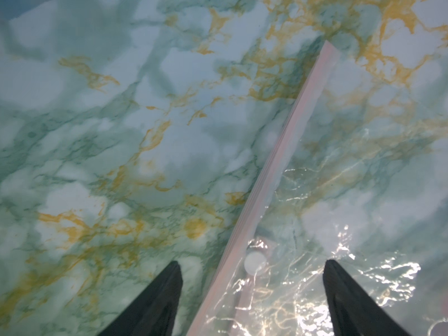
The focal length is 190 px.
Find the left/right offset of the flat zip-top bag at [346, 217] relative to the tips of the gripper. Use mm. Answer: right by 70 mm
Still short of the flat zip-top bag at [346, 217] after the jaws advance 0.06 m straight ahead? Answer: no
